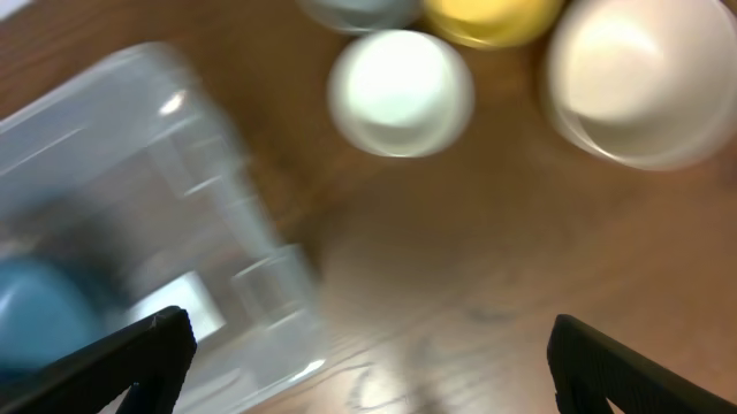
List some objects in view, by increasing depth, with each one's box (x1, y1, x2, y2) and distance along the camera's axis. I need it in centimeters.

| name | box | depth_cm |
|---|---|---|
| blue round object | [0, 258, 105, 373] | 35.0 |
| white cup | [546, 0, 737, 170] | 37.6 |
| white cup | [328, 30, 473, 156] | 39.3 |
| clear plastic bin | [0, 44, 324, 414] | 40.1 |

